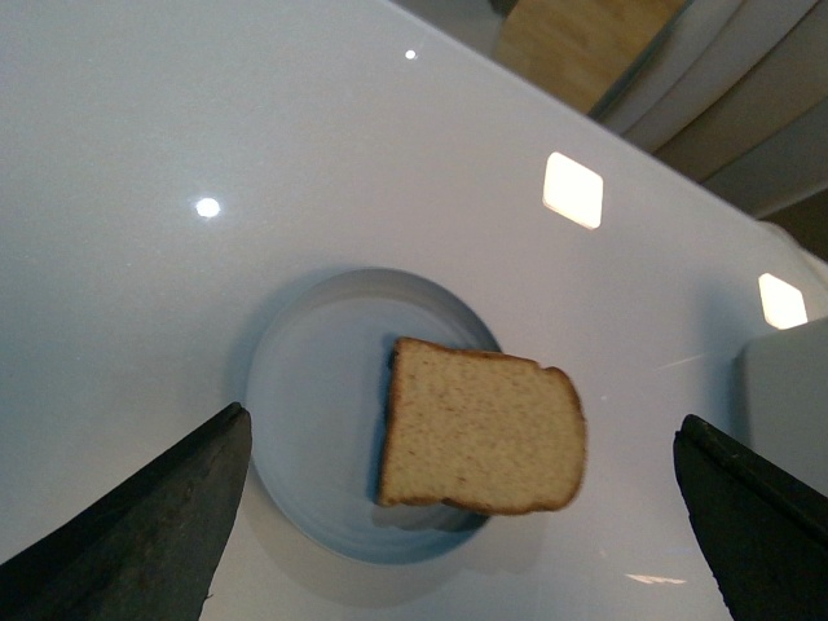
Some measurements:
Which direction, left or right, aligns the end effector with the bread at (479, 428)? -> right
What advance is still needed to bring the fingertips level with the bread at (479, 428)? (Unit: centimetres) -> approx. 18.9 centimetres
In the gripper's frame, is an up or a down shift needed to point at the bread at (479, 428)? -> down
